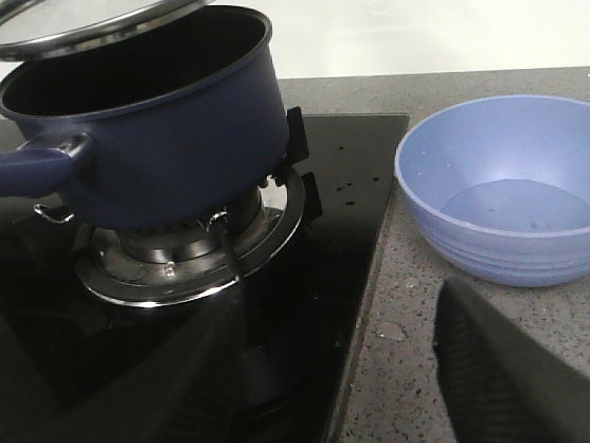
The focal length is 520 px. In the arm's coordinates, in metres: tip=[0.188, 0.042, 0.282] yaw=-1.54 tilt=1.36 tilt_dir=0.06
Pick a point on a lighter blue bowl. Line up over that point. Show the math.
Lighter blue bowl: at (530, 190)
Going straight down, the gripper lands: below the picture
Error right in the picture ~ 0.116 m
Error up in the picture ~ 0.225 m
Picture right, in the arm's axes = (cos(yaw), sin(yaw)) = (cos(-1.54), sin(-1.54)) = (0.031, -1.000)
Picture up, in the arm's axes = (-sin(yaw), cos(yaw)) = (1.000, 0.031)
Move = error right * picture right + error up * picture up = 0.116 * (0.031, -1.000) + 0.225 * (1.000, 0.031) = (0.229, -0.109) m
New position = tip + move = (0.188, 0.042) + (0.229, -0.109) = (0.417, -0.067) m
Distance to move = sqrt(0.229**2 + (-0.109)**2) = 0.254 m
Already lined up (within 0.02 m)? 0.254 >= 0.02, so no
